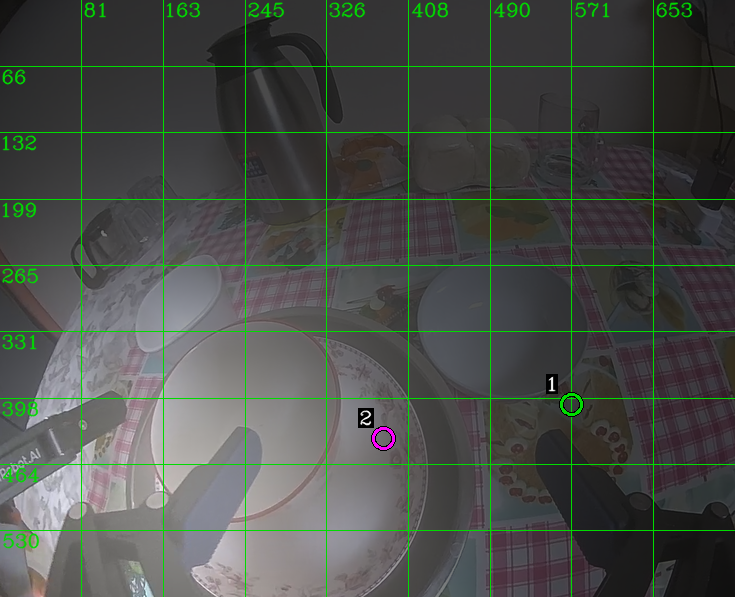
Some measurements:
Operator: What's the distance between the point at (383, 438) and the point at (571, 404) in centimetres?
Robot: 14 centimetres.
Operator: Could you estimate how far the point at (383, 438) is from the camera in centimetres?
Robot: 19 centimetres.
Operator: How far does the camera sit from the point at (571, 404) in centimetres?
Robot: 20 centimetres.
